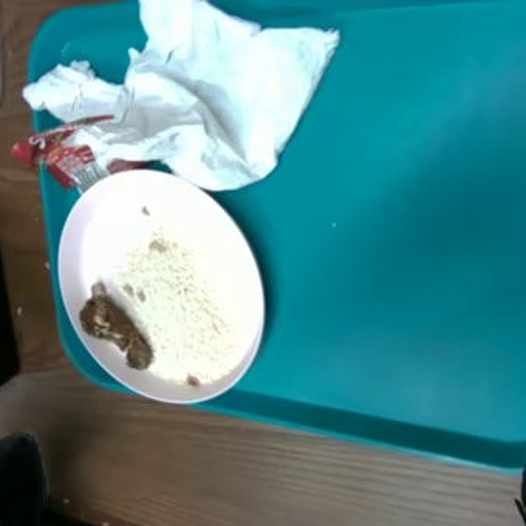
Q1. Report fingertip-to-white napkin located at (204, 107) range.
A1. The white napkin is located 11.0 inches from the end effector's fingertips.

